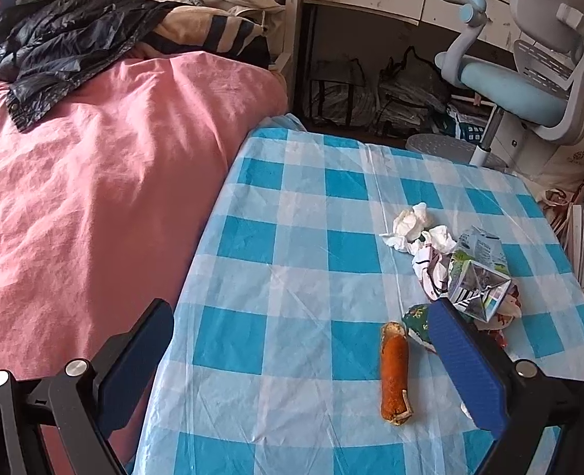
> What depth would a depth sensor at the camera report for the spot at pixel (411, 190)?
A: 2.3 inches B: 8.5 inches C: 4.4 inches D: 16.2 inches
D
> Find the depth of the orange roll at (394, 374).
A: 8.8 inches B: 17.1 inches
A
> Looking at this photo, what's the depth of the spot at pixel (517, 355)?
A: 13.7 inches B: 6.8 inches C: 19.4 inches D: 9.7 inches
D
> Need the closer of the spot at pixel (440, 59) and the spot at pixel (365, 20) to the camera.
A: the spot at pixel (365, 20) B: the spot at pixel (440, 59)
B
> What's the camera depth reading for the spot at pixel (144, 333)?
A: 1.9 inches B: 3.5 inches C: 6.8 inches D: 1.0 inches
B
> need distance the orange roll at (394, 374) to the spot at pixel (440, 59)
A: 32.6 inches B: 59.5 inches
A
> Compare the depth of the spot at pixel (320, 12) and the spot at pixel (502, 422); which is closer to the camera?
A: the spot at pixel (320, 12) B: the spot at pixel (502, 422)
B
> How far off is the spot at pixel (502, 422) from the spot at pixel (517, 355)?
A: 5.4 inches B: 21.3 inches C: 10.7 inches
C
